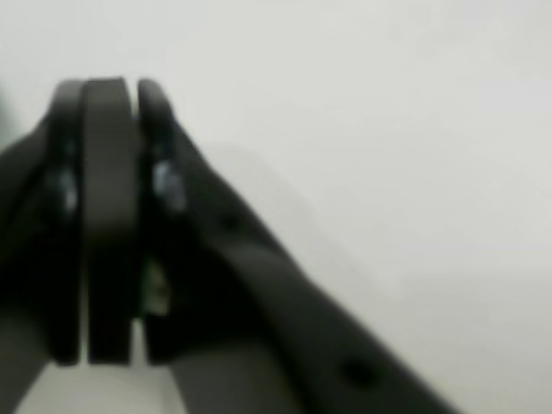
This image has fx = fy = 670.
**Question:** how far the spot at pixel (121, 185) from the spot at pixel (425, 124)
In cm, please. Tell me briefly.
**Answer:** About 7.8 cm, straight-line.

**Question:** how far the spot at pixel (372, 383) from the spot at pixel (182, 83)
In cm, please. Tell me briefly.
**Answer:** About 9.4 cm, straight-line.

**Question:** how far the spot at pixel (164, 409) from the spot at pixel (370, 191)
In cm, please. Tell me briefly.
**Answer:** About 6.7 cm, straight-line.

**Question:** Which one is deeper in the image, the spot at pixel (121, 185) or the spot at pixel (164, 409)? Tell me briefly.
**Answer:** The spot at pixel (164, 409).

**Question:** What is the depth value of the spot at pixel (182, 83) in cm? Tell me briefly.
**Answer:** I'd say 14.6 cm.

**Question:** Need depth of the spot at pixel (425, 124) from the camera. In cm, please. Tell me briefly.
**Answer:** 14.8 cm, roughly.

